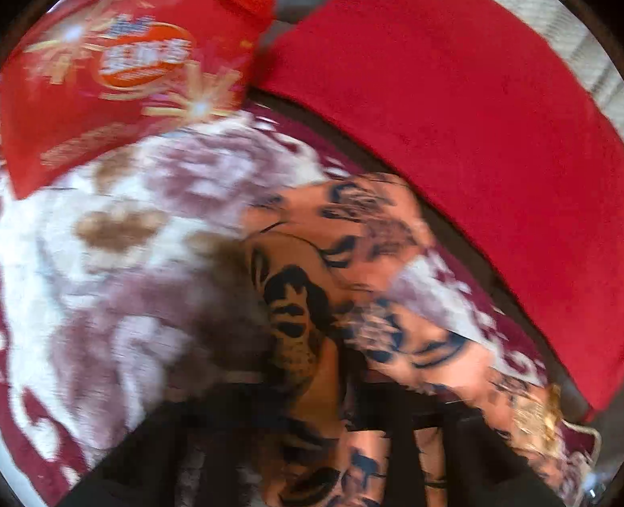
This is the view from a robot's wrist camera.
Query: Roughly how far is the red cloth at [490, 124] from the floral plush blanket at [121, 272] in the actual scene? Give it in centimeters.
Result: 41.6 cm.
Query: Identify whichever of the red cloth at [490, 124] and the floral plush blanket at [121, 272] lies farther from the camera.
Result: The red cloth.
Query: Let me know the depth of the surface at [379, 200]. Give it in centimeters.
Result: 16.8 cm.
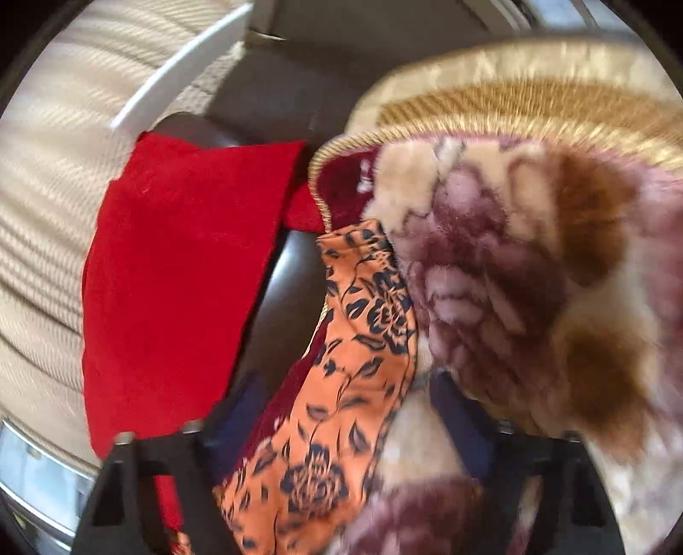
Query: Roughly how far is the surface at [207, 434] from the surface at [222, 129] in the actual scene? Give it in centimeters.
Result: 47.3 cm.
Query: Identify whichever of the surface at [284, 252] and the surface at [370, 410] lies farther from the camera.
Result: The surface at [284, 252].
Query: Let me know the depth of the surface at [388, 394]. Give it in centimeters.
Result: 18.4 cm.
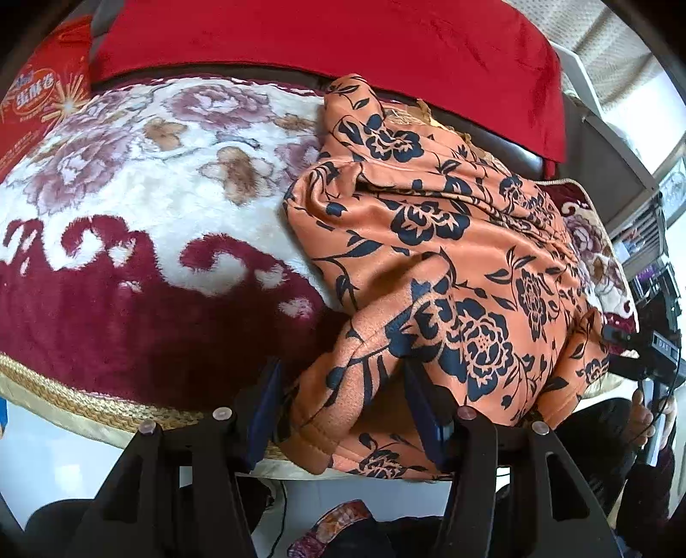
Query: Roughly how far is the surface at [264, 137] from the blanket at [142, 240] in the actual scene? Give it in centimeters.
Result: 15.6 cm.
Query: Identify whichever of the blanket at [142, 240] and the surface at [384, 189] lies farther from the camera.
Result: The surface at [384, 189].
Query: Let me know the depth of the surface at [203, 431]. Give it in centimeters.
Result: 6.4 cm.
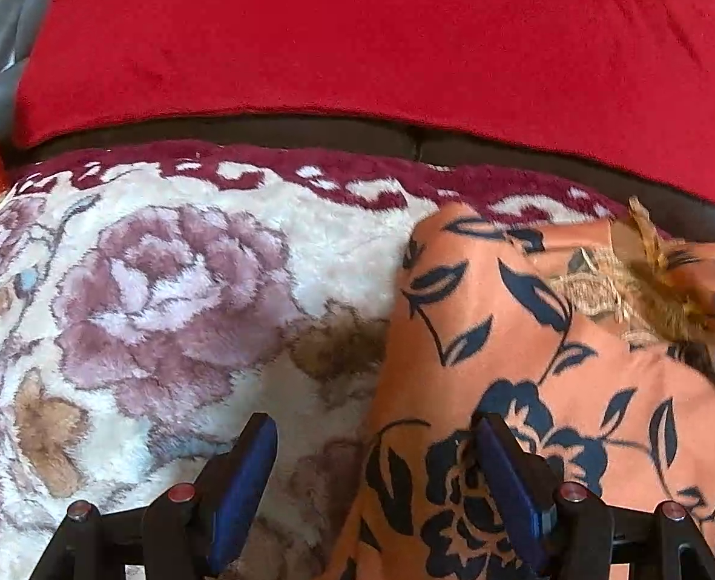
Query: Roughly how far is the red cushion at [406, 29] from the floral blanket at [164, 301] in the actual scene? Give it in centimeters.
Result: 27.6 cm.
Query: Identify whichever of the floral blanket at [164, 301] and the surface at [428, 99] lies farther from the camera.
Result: The surface at [428, 99].
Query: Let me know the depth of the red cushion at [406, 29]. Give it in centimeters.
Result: 25.4 cm.
